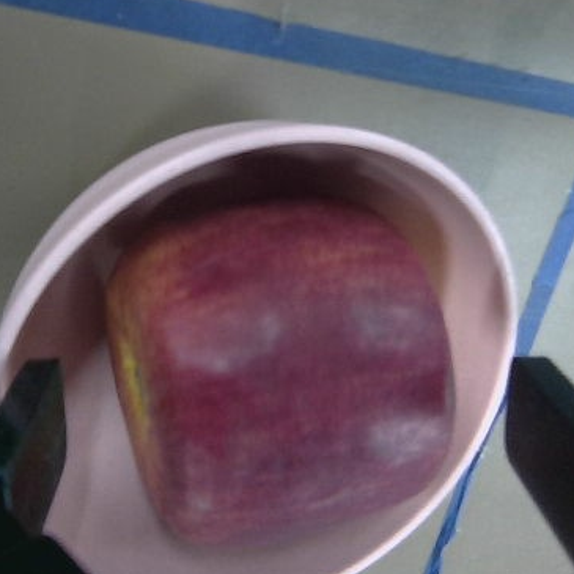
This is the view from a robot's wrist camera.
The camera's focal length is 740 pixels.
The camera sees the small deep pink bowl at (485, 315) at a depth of 6.8 inches.
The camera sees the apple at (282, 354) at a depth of 5.5 inches.
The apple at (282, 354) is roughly 2.7 inches across.
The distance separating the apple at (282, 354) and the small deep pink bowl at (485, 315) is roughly 2.3 inches.
